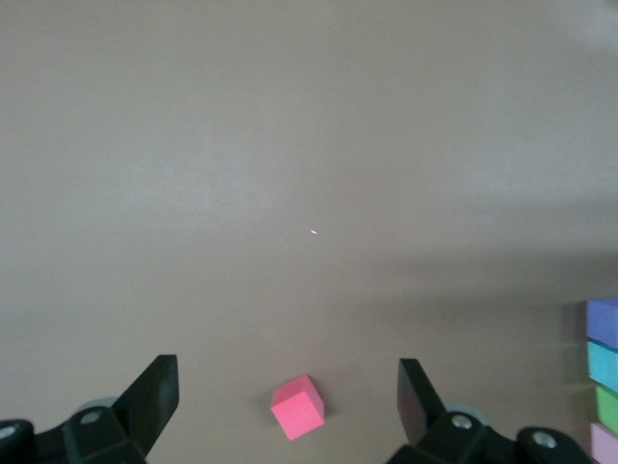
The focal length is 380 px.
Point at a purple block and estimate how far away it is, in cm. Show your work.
Pixel: (602, 309)
Edges: (602, 300), (602, 342)
Span in the image = 342 - 300 = 42 px
Actual span ~ 6.6 cm
Distance from the camera = focal length * actual span / span in the image = 380 * 6.6 / 42 = 59.7 cm
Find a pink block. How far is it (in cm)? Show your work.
Pixel: (296, 408)
Edges: (285, 384), (310, 430)
Span in the image = sqrt((310 - 285)**2 + (430 - 384)**2) = 52 px
Actual span ~ 8.0 cm
Distance from the camera = focal length * actual span / span in the image = 380 * 8.0 / 52 = 58.5 cm
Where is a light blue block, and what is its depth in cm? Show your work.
Pixel: (602, 357)
Edges: (603, 344), (603, 384)
Span in the image = 384 - 344 = 40 px
Actual span ~ 6.4 cm
Distance from the camera = focal length * actual span / span in the image = 380 * 6.4 / 40 = 60.8 cm
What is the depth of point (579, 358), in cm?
61.4
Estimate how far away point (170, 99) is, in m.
0.601
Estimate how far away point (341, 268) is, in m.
0.612
